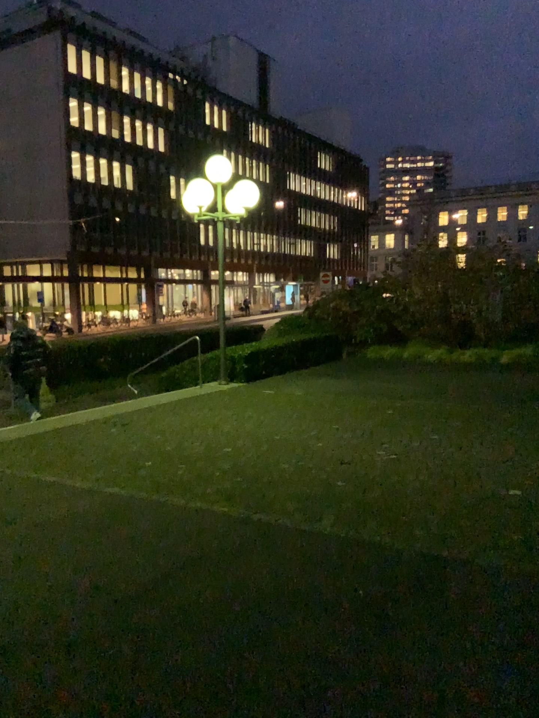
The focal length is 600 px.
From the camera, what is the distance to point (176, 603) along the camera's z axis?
3.19 meters

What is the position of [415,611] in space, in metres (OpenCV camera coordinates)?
(0.74, 1.32, 3.03)

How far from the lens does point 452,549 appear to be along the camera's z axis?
12.3 feet

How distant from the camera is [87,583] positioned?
11.3 feet

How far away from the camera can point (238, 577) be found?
11.3 ft

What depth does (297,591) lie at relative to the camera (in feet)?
10.7

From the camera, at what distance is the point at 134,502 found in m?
4.77

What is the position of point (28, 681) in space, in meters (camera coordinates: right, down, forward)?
(-1.03, 1.41, 2.56)

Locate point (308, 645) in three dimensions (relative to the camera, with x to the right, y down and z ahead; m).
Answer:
(0.19, 1.36, 2.78)

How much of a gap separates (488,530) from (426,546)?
0.53 m

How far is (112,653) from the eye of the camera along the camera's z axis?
275 centimetres

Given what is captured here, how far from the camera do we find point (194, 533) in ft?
13.5

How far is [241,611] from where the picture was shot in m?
3.08

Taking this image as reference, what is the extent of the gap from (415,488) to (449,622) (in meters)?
1.98
